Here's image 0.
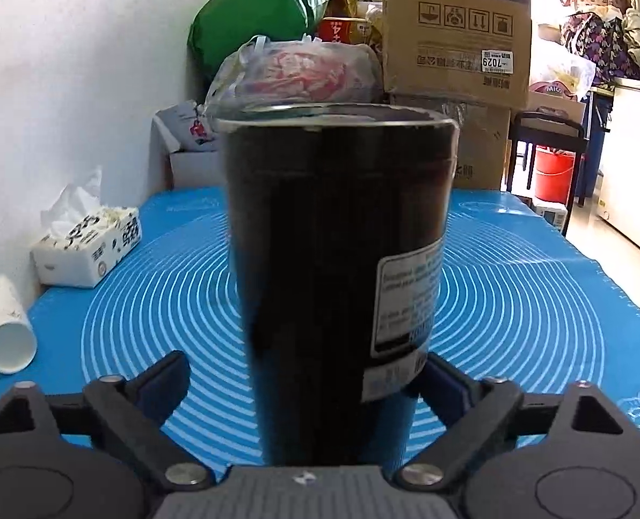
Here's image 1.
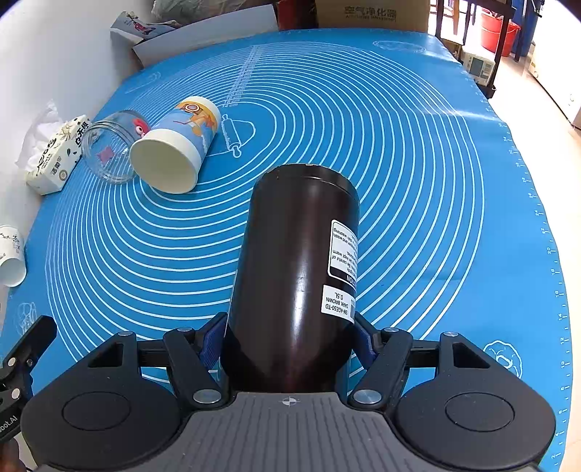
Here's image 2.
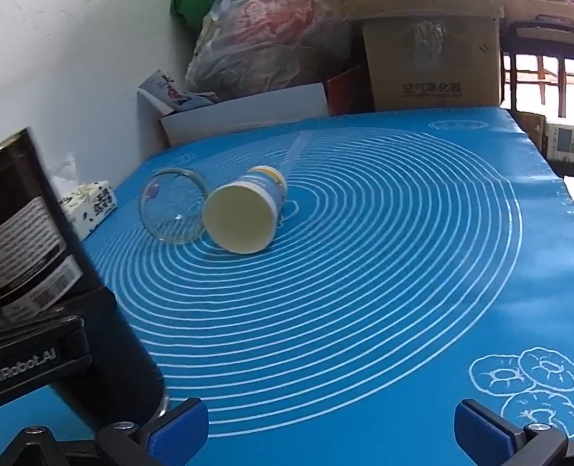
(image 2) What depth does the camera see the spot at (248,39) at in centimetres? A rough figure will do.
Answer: About 77 cm
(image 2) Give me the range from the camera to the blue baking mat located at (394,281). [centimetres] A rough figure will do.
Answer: About 31 cm
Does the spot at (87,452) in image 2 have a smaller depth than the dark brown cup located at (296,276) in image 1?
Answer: Yes
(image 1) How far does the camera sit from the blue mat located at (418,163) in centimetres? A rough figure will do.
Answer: About 22 cm
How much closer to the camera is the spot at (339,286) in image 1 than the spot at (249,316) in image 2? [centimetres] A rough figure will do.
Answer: 20 cm
